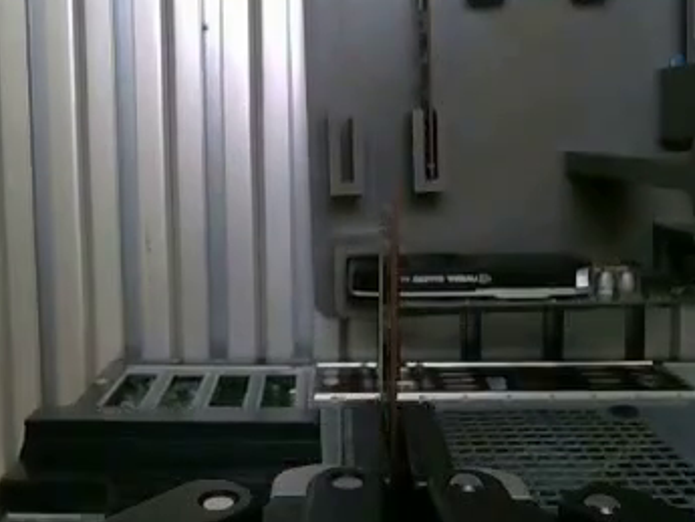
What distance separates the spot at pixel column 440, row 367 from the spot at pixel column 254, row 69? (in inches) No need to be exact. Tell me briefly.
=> Just about 6 in.
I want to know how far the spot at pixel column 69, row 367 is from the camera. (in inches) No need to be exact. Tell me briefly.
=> Roughly 15 in.
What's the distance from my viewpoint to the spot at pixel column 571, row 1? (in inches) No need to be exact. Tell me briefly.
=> 14 in.
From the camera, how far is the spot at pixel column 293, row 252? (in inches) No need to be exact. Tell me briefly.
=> Around 14 in.
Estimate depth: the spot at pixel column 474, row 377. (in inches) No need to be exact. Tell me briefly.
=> It's 14 in away.
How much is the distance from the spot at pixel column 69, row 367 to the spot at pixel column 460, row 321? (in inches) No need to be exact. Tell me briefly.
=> approx 7 in
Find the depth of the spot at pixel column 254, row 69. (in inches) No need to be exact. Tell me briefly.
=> It's roughly 14 in from the lens.
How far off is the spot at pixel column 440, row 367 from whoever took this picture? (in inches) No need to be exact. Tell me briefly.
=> I'd say 14 in.
